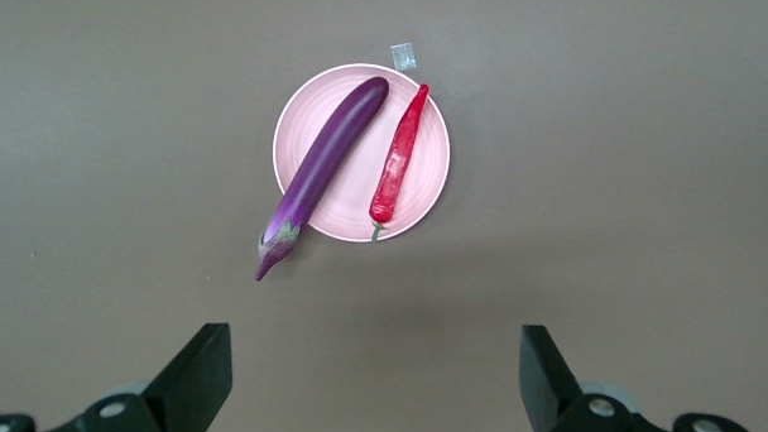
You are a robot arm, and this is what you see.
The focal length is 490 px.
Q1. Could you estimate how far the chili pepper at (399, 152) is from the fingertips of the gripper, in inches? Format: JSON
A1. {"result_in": 14.8}

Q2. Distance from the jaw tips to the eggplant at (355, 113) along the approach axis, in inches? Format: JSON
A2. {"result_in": 14.5}

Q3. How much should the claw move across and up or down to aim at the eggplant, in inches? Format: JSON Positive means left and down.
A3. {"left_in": 1.8, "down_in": -2.8}

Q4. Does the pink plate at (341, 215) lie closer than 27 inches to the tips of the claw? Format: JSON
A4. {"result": true}

